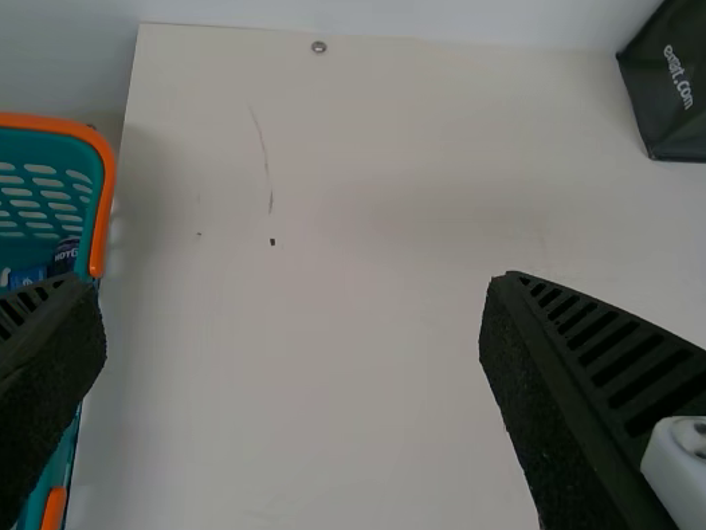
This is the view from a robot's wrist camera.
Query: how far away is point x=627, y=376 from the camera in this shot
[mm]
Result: Its depth is about 82mm.
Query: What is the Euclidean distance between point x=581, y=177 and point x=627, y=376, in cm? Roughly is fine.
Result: ~45cm
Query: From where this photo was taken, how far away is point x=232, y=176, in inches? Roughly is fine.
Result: 17in from the camera.
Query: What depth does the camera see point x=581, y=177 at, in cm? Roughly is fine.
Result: Looks like 48cm.
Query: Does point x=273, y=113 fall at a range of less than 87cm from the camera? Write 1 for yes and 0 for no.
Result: 1
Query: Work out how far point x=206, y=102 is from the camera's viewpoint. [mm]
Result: It's 454mm away.
